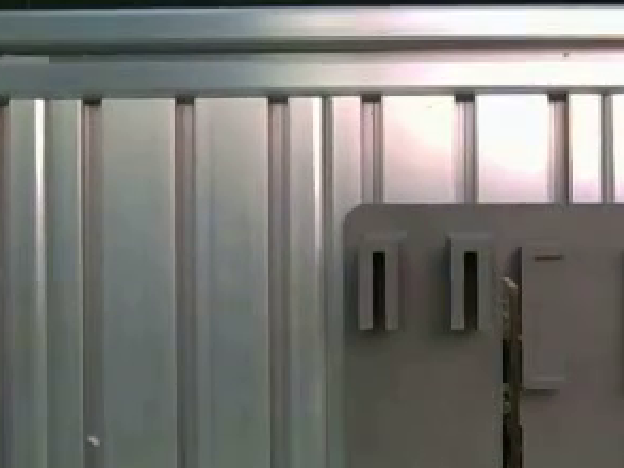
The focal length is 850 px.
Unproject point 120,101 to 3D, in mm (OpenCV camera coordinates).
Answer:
(-79, -56, 374)

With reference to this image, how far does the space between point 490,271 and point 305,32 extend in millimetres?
128

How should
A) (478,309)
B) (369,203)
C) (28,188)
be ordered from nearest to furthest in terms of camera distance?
(478,309)
(369,203)
(28,188)

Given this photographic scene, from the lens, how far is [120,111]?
1.225 ft

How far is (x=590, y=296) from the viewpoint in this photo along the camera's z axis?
1.102 feet

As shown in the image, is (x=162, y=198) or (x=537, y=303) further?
(x=162, y=198)

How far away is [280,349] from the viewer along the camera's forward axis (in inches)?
14.28

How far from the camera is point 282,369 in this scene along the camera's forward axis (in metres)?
0.36

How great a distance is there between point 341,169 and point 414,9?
0.07 metres

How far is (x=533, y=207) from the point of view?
339 mm

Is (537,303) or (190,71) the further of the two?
(190,71)

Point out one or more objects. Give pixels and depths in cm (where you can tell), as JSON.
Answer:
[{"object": "slatted table", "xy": [141, 407], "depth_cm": 37.2}, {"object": "ram", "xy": [512, 383]}]

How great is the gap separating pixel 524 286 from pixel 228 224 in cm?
12.7

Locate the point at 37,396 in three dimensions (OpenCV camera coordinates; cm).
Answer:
(-11.4, 6.9, 37.9)

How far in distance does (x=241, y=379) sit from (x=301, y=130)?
0.11 m

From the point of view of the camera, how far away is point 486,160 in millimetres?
349

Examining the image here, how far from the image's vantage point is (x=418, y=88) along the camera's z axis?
0.35 metres

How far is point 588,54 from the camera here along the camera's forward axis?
0.34 m
